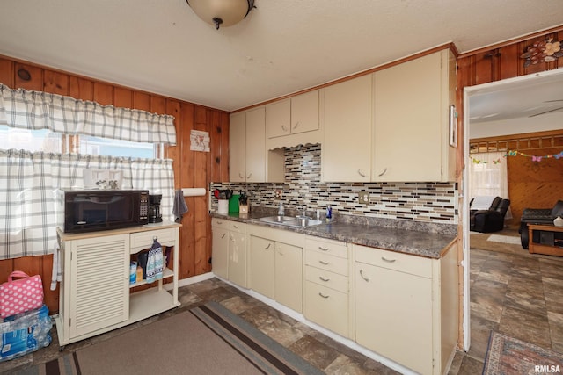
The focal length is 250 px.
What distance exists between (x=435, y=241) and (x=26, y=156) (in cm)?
331

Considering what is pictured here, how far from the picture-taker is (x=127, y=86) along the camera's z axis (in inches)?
104

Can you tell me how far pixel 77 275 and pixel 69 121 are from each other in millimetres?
1388

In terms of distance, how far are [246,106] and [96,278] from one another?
8.07 feet

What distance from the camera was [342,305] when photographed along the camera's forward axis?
196 cm

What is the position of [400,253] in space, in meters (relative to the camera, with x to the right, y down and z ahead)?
(0.79, 0.43, 1.64)

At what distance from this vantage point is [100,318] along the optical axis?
2080mm

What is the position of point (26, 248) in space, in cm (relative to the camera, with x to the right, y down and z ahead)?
(-215, 51, 210)

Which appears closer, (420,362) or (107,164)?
(420,362)

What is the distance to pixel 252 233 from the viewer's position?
108 inches

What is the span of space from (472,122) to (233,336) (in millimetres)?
6665

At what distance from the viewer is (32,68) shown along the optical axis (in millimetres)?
2160

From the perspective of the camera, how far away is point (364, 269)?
1815 millimetres

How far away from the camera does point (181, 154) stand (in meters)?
3.08

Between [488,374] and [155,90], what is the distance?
382 centimetres

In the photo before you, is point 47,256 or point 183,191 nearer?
point 47,256

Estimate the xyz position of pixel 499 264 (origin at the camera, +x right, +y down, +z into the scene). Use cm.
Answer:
(343, 122, 393)

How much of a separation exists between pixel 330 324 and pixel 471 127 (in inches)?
257

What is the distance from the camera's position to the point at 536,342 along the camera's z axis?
2045mm

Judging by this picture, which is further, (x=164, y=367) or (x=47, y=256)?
(x=47, y=256)

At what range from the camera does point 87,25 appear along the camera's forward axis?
5.22ft

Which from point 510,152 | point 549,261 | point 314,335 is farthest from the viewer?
point 510,152

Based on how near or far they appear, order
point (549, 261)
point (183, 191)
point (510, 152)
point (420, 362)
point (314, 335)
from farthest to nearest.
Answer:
point (510, 152) > point (549, 261) > point (183, 191) > point (314, 335) > point (420, 362)
